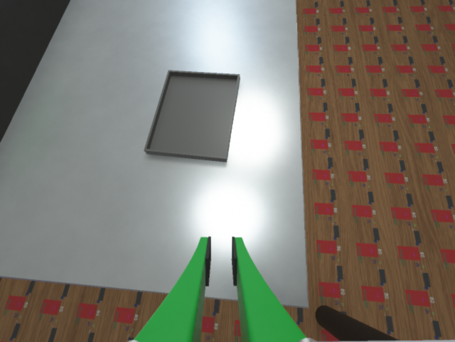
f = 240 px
Compared with the fingertips, the surface at 167,278 sits off to the side by 8 cm left.
The sideways correction needed to align the end effector with the tray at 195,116 is 5 cm left.
According to the wrist camera, the tray sits relative to the claw's center line at 9 cm up.
Counting only the direction the gripper points, the tray is ahead of the jaw tips by 32 cm.
Compared with the fingertips, the surface at 9,251 sits off to the side by 33 cm left.
Measured along the approach axis, the fingertips are short of the surface at 167,278 by 18 cm.
